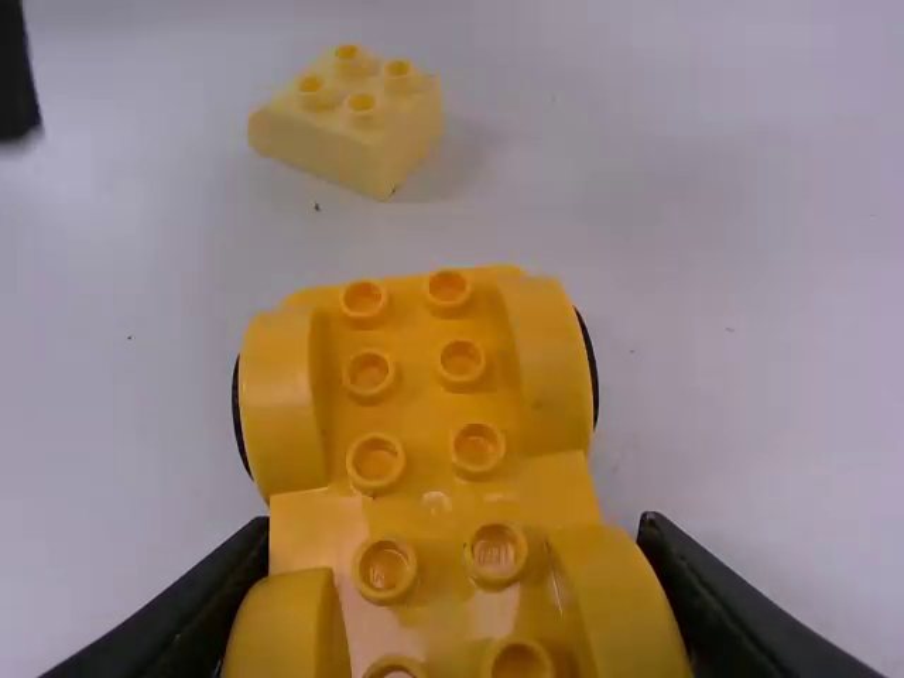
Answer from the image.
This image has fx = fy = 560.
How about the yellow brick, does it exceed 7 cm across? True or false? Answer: false
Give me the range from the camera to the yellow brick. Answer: roughly 14.4 cm
